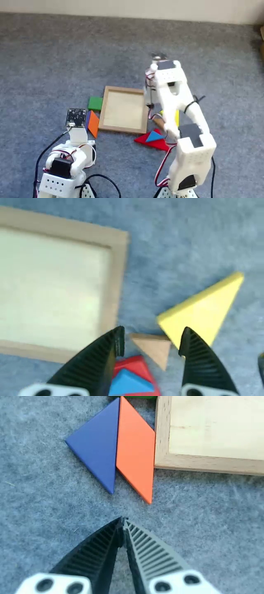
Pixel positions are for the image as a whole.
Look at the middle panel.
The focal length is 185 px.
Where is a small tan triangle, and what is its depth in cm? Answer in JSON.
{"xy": [153, 348], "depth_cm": 15.7}
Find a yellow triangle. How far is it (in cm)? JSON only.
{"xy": [202, 311], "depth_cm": 14.0}
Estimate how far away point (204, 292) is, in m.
0.137
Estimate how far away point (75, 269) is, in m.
0.131
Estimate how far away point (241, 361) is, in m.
0.172
